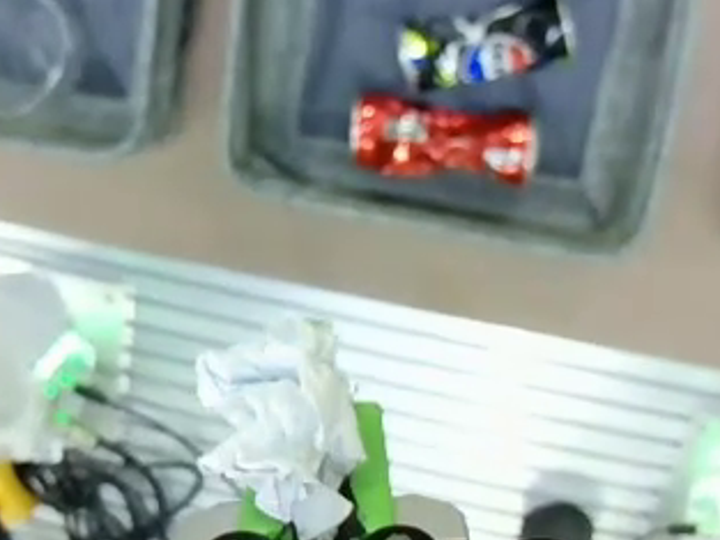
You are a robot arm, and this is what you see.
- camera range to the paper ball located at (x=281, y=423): 13.0 cm
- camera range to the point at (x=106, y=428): 86.8 cm
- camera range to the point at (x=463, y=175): 59.8 cm
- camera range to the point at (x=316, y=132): 60.4 cm
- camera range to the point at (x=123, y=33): 59.8 cm
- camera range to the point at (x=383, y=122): 55.2 cm
